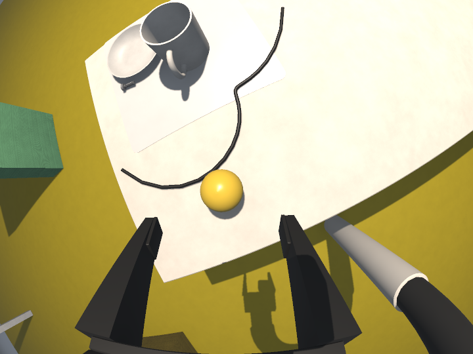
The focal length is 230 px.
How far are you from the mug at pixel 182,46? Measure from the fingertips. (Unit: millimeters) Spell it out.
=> Three hundred three millimetres.
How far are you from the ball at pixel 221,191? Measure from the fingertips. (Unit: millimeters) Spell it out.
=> One hundred ninety-five millimetres.
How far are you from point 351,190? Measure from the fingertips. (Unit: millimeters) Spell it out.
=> Three hundred seven millimetres.
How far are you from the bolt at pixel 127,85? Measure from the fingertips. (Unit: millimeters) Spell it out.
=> Four hundred six millimetres.
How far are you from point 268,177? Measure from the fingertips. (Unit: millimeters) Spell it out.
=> Two hundred fifty-nine millimetres.
